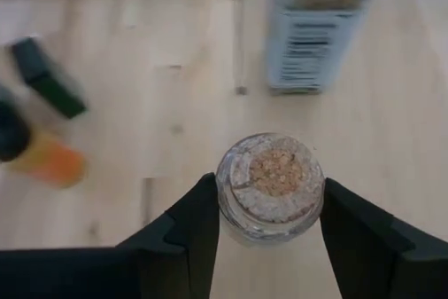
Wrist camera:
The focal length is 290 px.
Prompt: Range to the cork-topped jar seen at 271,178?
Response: Along the camera's viewing axis, the cork-topped jar seen at 271,178 is 9.3 centimetres out.

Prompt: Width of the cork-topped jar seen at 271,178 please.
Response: The breadth of the cork-topped jar seen at 271,178 is about 3.5 centimetres.

